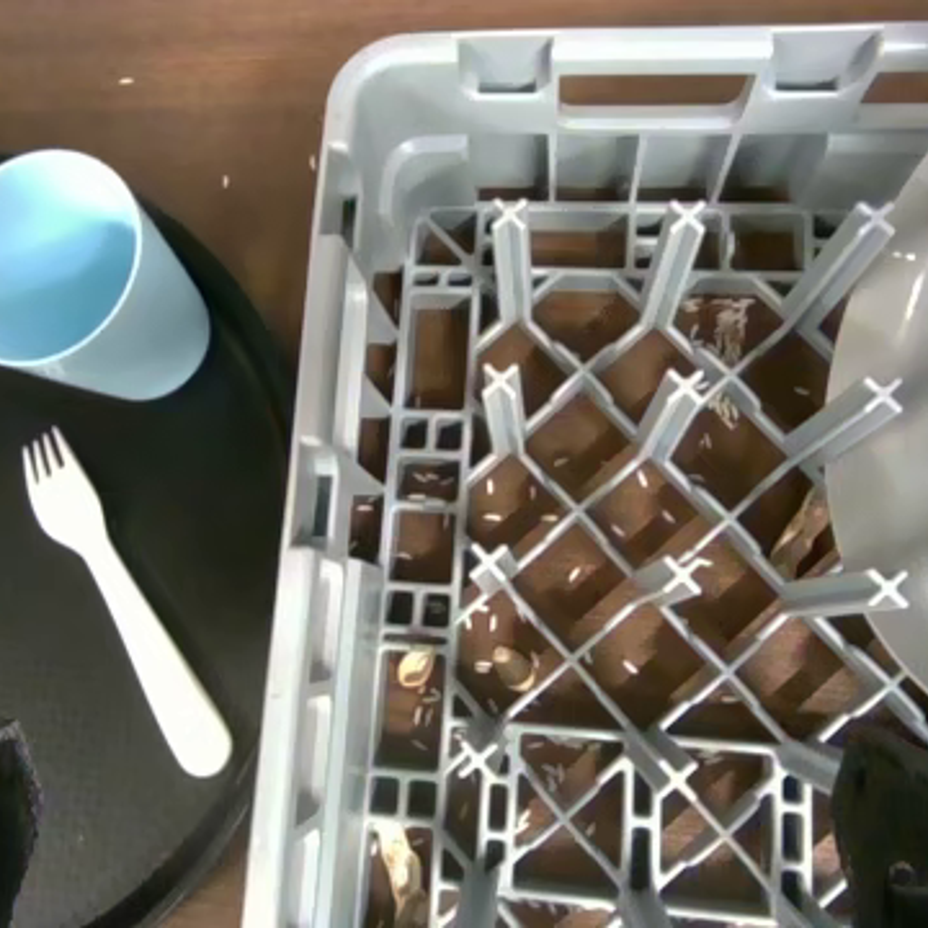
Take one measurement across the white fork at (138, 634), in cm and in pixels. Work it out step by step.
Real size ~ 15.8 cm
Opposite edges: (32, 443), (215, 772)
Size in the image = sqrt((215 - 32)**2 + (772 - 443)**2) = 376 px
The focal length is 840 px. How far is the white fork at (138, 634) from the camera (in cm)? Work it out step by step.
Distance from the camera = focal length * real size / size in the image = 840 * 15.8 / 376 = 35.3 cm
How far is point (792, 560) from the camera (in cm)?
30.6
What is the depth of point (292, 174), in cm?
37.5
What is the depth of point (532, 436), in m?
0.333
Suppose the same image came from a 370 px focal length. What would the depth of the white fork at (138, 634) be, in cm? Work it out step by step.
Distance from the camera = focal length * real size / size in the image = 370 * 15.8 / 376 = 15.5 cm
